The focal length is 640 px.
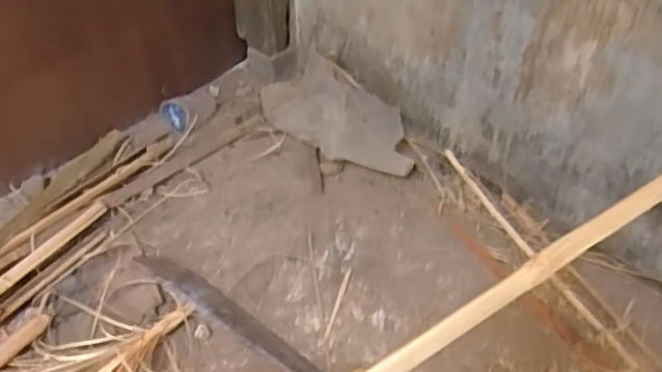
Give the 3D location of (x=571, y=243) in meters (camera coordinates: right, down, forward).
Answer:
(0.179, 0.043, 0.481)

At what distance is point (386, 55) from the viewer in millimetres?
1130

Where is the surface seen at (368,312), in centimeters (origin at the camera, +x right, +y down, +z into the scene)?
(5.4, 18.1, 92.5)

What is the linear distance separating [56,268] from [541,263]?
0.76 meters

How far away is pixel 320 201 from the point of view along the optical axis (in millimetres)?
1077

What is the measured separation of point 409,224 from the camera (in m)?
1.04

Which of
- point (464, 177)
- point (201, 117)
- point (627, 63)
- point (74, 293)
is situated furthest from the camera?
point (201, 117)

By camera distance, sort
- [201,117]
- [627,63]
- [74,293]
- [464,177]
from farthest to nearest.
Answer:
1. [201,117]
2. [464,177]
3. [74,293]
4. [627,63]

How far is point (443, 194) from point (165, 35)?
58.2cm

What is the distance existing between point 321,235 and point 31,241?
17.38 inches

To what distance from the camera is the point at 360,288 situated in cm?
95.4

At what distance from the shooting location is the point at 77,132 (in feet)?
3.73

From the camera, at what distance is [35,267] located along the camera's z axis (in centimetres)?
95.8

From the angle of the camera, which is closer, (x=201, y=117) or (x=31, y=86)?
(x=31, y=86)

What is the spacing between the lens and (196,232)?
103.1 cm

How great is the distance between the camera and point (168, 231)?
1031 mm

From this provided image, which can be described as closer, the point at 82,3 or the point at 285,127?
the point at 82,3

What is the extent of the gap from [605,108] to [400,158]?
1.092 ft

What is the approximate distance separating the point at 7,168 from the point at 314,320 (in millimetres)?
572

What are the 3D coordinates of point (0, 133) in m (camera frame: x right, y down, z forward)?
(-0.525, -0.083, 1.023)

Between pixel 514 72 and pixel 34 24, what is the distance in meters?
0.73

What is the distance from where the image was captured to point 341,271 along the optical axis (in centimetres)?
97.4

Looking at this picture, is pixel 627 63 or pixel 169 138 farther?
pixel 169 138
